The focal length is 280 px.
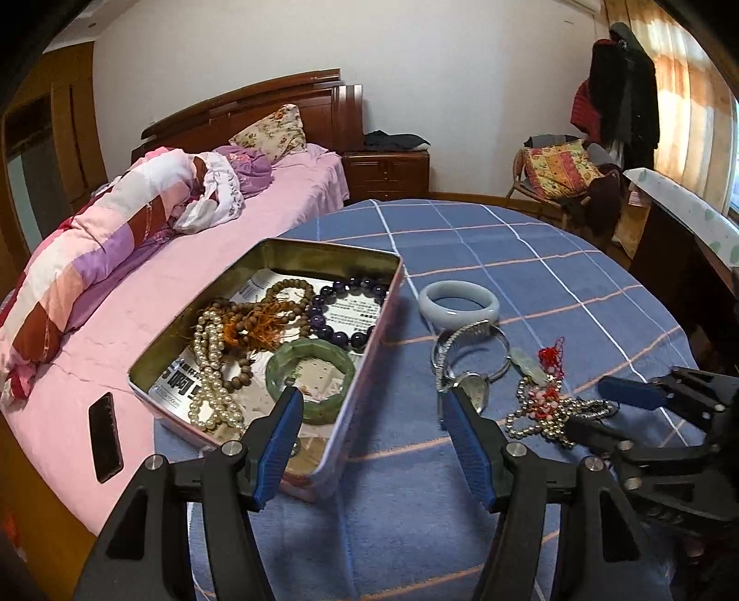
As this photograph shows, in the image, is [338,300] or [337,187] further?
[337,187]

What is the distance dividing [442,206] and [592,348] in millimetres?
312

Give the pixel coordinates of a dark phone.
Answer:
(105, 437)

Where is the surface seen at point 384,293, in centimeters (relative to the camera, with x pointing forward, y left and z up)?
(25.7, -1.1, 2.3)

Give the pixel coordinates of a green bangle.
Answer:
(310,370)

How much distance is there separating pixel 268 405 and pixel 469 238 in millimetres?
309

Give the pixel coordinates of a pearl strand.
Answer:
[210, 365]

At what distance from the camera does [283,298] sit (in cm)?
26.2

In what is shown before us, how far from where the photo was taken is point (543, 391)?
0.174 m

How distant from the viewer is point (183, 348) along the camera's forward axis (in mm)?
189

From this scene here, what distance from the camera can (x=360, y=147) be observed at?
156.7 centimetres

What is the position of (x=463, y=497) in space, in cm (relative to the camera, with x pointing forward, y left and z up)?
(13.5, -5.3, -10.2)

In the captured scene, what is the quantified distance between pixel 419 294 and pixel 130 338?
0.587 m

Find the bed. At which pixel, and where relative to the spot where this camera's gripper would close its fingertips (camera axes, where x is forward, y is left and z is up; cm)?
[185,278], offset (45.8, 46.1, 13.6)

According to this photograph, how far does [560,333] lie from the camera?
0.224m

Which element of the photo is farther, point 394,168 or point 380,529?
point 394,168

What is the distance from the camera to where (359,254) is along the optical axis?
9.97 inches

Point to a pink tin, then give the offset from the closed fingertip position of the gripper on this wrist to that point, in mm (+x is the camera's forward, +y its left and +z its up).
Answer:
(373, 344), offset (38, -1, 20)

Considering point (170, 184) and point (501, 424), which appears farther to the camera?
point (170, 184)

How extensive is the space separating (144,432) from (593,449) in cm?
50.1

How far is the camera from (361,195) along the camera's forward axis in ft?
5.460

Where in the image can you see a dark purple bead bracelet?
(344, 315)

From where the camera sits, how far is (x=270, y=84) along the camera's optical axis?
1328 mm
